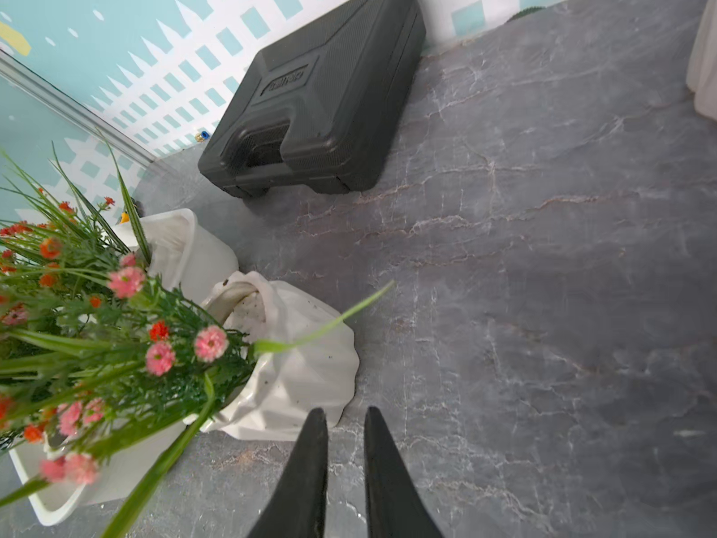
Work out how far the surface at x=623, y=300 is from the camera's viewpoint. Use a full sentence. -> From the look of it, the surface at x=623, y=300 is 14.8cm from the camera.
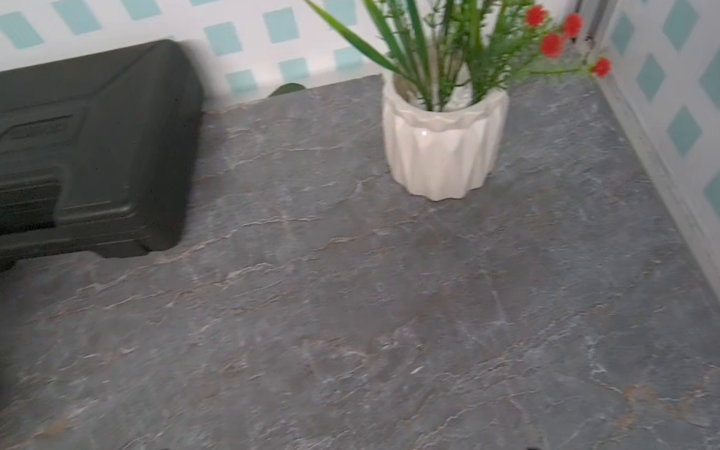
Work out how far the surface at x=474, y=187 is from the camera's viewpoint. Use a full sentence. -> From the look of it, the surface at x=474, y=187 is 32.6cm from the camera.
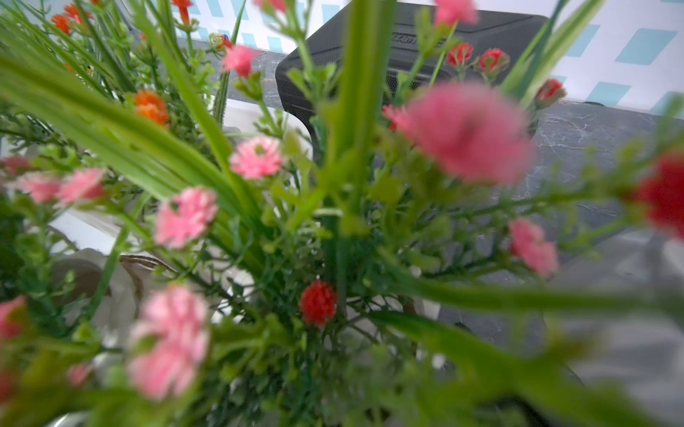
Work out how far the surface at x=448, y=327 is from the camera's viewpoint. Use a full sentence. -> From the look of it, the surface at x=448, y=327 is 6.3cm from the camera.
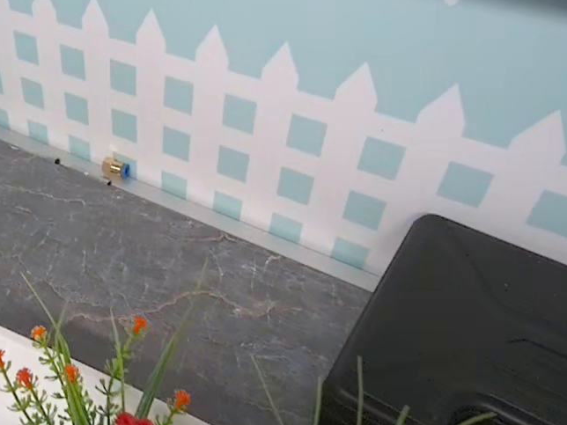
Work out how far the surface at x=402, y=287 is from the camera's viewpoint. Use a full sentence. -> From the look of it, the surface at x=402, y=287 is 45.5cm from the camera.
